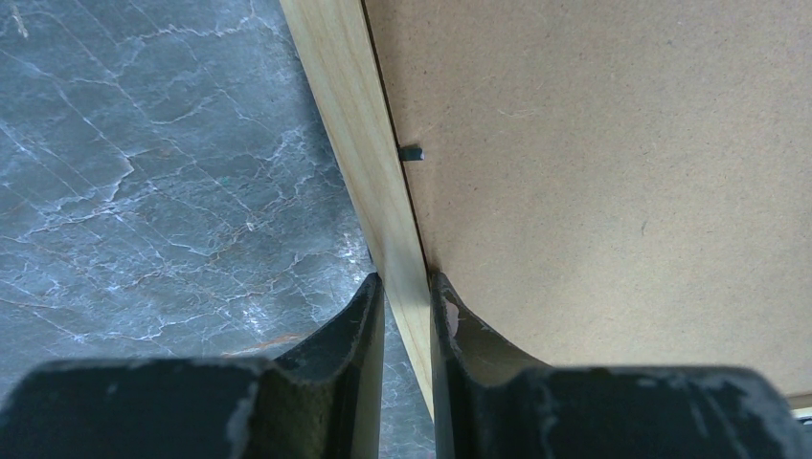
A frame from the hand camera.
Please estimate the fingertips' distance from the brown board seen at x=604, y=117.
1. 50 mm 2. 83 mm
2
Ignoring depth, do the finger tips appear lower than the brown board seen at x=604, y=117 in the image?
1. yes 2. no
1
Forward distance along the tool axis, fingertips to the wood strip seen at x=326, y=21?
12 mm.
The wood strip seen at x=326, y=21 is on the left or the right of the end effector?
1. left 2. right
1
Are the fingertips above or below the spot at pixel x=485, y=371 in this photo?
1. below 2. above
2
